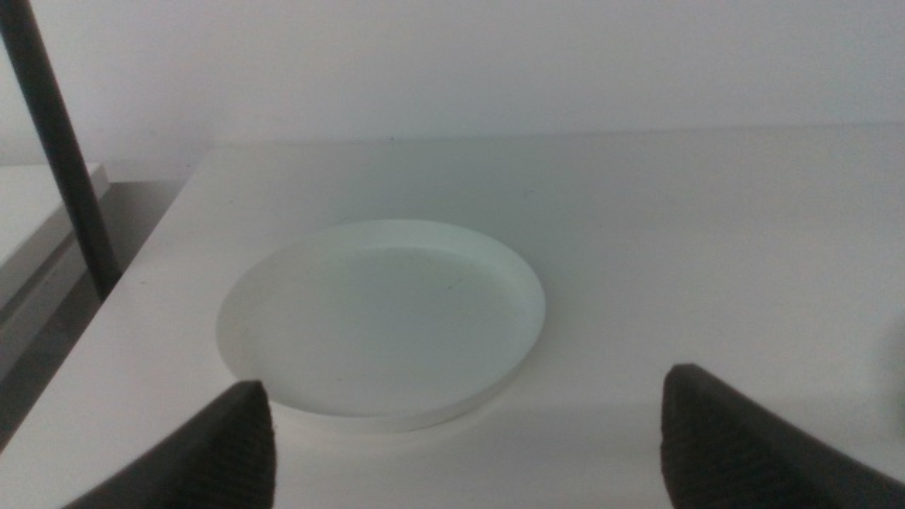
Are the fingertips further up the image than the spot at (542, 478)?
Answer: Yes.
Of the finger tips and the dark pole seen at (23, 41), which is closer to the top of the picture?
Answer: The dark pole seen at (23, 41) is nearer the top of the picture than the finger tips.
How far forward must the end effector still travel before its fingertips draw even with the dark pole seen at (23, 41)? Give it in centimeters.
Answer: 30.8 cm more.
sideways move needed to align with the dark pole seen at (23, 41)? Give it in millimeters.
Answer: Maybe 260 mm to the left.
